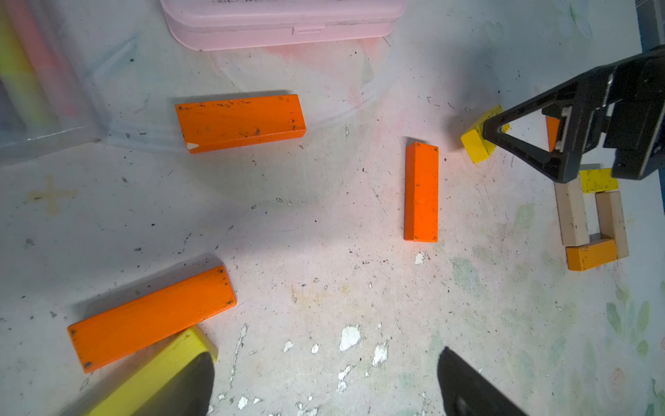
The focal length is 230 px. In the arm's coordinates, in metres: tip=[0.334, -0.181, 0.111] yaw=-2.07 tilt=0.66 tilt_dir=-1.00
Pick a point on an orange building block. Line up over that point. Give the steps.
Orange building block: pixel (137, 324)
Where the gripper would land: (282, 302)
Offset right in the picture ≈ -0.092 m
Offset up in the picture ≈ -0.004 m
Picture right, in the arm's axes = (cos(yaw), sin(yaw)) = (cos(-2.07), sin(-2.07)) = (-0.479, -0.878)
Picture up, in the arm's axes = (-sin(yaw), cos(yaw)) = (0.878, -0.479)
Move = offset right * picture right + offset up * picture up = -0.092 * (-0.479, -0.878) + (-0.004) * (0.878, -0.479) = (0.041, 0.083) m
Target = tip + move = (0.334, -0.181) + (0.041, 0.083) = (0.375, -0.098) m
Distance to move = sqrt(0.041^2 + 0.083^2) = 0.093 m
Lined up to begin with (within 0.02 m)? 0.093 >= 0.02, so no
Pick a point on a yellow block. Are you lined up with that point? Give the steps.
Yellow block: pixel (125, 400)
Where the gripper would land: (282, 302)
Offset right in the picture ≈ -0.095 m
Offset up in the picture ≈ -0.046 m
Picture right, in the arm's axes = (cos(yaw), sin(yaw)) = (cos(-2.07), sin(-2.07)) = (-0.479, -0.878)
Picture up, in the arm's axes = (-sin(yaw), cos(yaw)) = (0.878, -0.479)
Move = offset right * picture right + offset up * picture up = -0.095 * (-0.479, -0.878) + (-0.046) * (0.878, -0.479) = (0.005, 0.105) m
Target = tip + move = (0.334, -0.181) + (0.005, 0.105) = (0.339, -0.076) m
Distance to move = sqrt(0.005^2 + 0.105^2) = 0.105 m
Lined up (within 0.02 m)? 0.105 >= 0.02, so no
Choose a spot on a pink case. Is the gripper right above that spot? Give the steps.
Pink case: pixel (209, 25)
Where the gripper would land: (282, 302)
Offset right in the picture ≈ -0.057 m
Offset up in the picture ≈ 0.180 m
Picture right, in the arm's axes = (cos(yaw), sin(yaw)) = (cos(-2.07), sin(-2.07)) = (-0.479, -0.878)
Picture up, in the arm's axes = (-sin(yaw), cos(yaw)) = (0.878, -0.479)
Move = offset right * picture right + offset up * picture up = -0.057 * (-0.479, -0.878) + 0.180 * (0.878, -0.479) = (0.185, -0.036) m
Target = tip + move = (0.334, -0.181) + (0.185, -0.036) = (0.519, -0.217) m
Distance to move = sqrt(0.185^2 + (-0.036)^2) = 0.188 m
Lined up (within 0.02 m)? 0.188 >= 0.02, so no
